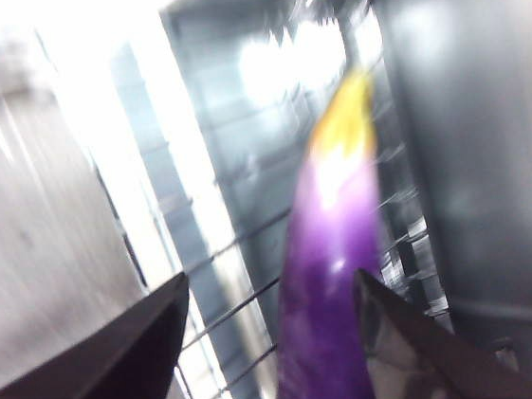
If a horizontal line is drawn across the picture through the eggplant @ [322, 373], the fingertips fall above it.
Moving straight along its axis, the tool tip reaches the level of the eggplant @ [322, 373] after 0.9 centimeters.
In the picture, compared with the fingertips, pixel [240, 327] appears lower.
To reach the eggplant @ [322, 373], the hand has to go right.
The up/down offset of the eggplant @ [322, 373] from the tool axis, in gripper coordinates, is 4.2 centimeters down.
